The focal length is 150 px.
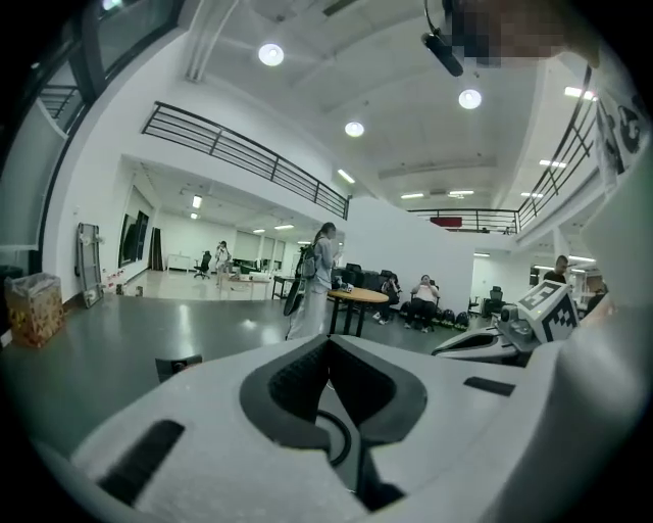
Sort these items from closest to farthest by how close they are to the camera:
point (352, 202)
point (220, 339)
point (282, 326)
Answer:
point (220, 339) < point (282, 326) < point (352, 202)

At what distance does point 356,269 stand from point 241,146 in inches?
150.04

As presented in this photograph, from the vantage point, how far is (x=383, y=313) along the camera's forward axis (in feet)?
10.739

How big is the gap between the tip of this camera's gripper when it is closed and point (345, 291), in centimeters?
184.6

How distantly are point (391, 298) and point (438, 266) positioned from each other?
1.565 metres

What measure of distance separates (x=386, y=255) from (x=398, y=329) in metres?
2.186

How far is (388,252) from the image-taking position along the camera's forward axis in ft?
14.138

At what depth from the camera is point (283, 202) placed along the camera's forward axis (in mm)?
3687

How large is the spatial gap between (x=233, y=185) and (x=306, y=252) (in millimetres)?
2443

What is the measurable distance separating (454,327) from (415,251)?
85.43 inches

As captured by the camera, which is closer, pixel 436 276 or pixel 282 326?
pixel 282 326

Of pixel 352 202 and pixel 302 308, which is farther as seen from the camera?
pixel 352 202

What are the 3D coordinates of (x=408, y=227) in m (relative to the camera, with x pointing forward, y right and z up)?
(4.090, 2.365, 0.954)

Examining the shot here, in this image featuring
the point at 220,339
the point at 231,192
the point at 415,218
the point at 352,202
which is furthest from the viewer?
the point at 352,202

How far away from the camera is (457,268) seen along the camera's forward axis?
3253 mm

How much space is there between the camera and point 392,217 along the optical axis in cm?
442.3

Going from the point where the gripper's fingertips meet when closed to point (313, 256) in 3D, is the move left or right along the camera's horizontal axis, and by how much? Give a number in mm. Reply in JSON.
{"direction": "left", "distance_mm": 156}

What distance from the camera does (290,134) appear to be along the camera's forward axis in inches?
149.11

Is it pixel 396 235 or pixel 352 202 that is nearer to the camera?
pixel 396 235

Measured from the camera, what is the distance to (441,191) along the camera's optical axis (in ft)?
21.881

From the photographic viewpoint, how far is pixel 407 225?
411.1 centimetres

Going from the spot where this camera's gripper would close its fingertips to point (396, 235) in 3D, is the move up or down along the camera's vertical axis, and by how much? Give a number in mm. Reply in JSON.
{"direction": "up", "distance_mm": 782}

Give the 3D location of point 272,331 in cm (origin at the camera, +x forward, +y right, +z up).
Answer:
(206.7, -78.4, -104.1)

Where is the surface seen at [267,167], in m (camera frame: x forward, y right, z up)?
(3.427, -1.492, 2.372)

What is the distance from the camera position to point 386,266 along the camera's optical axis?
4275 millimetres

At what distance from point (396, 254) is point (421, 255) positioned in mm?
703

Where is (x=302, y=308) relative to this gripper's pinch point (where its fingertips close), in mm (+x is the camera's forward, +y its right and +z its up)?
(1780, -313, -565)
